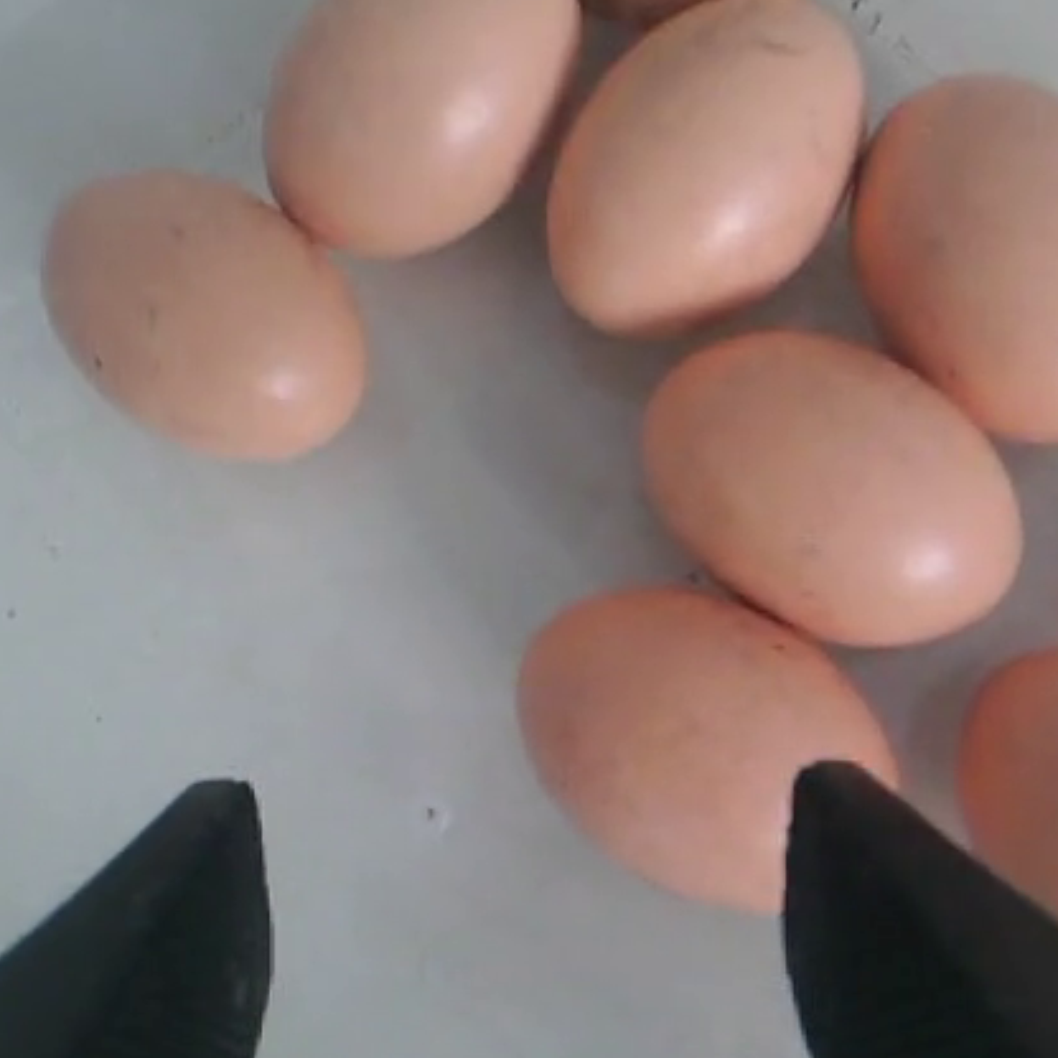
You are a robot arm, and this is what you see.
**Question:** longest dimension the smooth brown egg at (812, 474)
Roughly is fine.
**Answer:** 6cm

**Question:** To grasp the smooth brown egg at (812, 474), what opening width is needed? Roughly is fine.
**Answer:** 4cm

